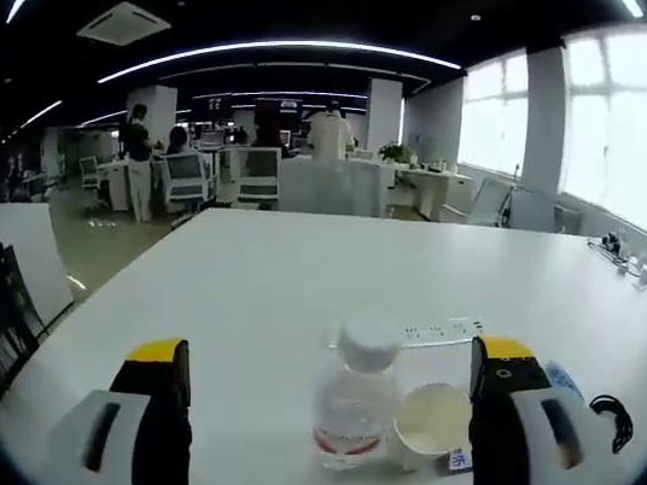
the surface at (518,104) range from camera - 2.2 m
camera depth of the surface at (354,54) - 3.9 m
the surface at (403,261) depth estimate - 0.6 m
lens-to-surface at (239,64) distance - 4.1 m
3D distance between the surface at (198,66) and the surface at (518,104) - 5.9 m
